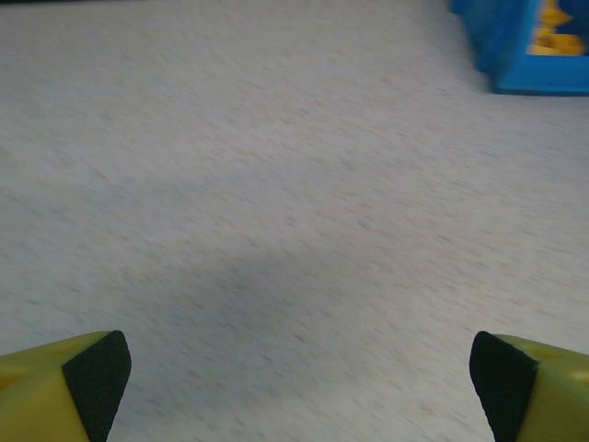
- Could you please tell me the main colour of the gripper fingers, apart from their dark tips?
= Yellow
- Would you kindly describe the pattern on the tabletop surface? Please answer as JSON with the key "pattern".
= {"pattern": "speckled"}
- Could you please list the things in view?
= Speckled surface, blue container with yellow contents, two gripper fingers
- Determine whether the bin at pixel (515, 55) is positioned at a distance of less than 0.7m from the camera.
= Yes.
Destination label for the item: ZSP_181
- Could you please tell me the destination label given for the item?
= ZSP_181
